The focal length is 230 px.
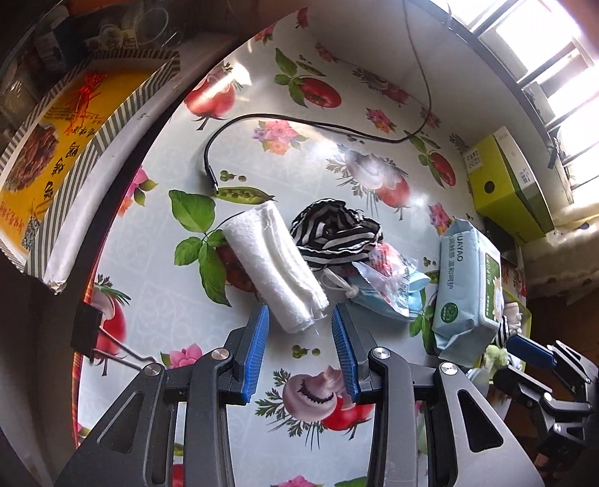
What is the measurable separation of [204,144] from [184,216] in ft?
0.257

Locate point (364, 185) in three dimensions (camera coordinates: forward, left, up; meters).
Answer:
(0.251, -0.076, 0.076)

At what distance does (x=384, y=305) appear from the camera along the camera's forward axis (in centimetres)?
19.4

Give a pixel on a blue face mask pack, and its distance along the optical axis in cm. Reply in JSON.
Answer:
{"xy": [389, 292], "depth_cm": 17.3}

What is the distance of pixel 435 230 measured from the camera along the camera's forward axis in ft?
0.900

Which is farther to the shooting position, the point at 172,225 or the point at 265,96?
the point at 265,96

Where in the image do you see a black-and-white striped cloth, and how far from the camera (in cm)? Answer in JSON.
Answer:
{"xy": [335, 232], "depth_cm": 19.0}

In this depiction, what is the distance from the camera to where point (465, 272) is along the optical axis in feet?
0.697

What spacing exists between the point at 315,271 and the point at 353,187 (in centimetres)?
11.0

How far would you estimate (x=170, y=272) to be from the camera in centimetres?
17.0

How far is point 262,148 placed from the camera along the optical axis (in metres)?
0.222

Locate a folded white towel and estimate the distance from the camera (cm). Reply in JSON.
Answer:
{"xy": [275, 262], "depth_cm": 17.4}

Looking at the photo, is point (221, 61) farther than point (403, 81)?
No

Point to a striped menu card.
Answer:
[56,157]

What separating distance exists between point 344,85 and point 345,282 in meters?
0.316

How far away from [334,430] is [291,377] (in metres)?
0.079

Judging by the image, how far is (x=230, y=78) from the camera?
0.201 meters

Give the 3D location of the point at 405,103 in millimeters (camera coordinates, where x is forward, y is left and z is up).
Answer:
(345, -210, 287)

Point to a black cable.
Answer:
(318, 124)

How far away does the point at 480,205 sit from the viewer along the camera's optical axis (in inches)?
12.75

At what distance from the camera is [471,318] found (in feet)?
0.615

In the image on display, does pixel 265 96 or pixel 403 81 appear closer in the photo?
pixel 265 96
